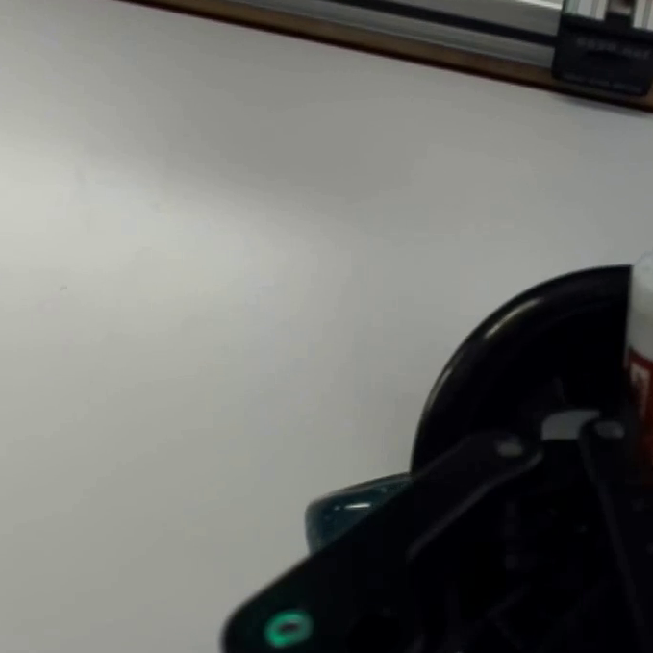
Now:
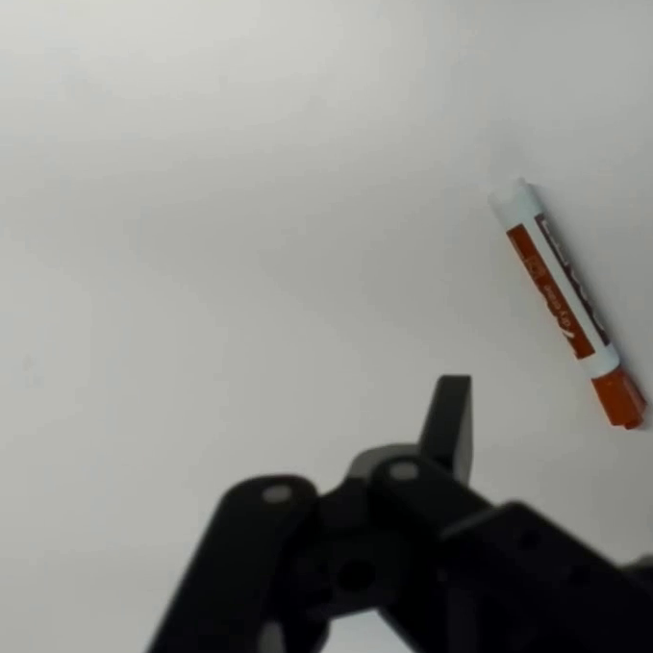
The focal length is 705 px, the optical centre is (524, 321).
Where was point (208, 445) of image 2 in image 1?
out of view
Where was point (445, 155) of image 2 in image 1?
[30, 395]
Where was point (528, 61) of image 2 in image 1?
[158, 293]
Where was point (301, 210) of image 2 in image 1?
out of view
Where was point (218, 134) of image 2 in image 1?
out of view
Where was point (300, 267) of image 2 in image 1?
out of view
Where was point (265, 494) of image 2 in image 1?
on the gripper
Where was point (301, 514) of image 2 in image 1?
on the gripper
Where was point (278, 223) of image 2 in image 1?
out of view
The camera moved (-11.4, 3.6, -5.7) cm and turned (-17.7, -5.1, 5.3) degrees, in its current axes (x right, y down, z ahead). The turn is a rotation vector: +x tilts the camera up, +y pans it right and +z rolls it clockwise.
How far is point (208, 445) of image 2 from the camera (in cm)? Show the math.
Same point in image 1: out of view, so can't triangulate
Depth by eye ≈ 34.0 cm
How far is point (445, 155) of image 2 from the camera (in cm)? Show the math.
Same point in image 1: (30, 395)
Lens distortion: small
Without the rotation = (30, 395) rotated by (17.7, 5.1, -5.3) degrees = (114, 218)
Parallax in x = 114 − 445 = -331 px
Pixels from centre = 114 − 524 = -410 px
Depth = (focal length × move right − pixels from centre × move ahead) / parallax = (705 × (-11.4) − (-410) × (-5.7)) / (-331) = (-8037 − 2337) / (-331) = -10374 / (-331) = 31.3 cm
